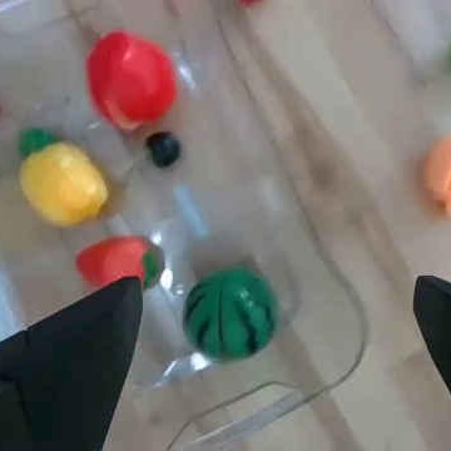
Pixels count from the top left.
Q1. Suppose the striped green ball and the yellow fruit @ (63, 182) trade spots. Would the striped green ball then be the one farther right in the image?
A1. no

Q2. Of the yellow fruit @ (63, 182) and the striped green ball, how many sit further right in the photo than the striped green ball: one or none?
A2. none

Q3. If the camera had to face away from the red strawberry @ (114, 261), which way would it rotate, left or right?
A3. right

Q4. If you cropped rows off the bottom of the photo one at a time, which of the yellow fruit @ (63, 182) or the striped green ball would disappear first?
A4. the striped green ball

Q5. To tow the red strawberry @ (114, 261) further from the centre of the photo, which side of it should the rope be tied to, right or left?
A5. left

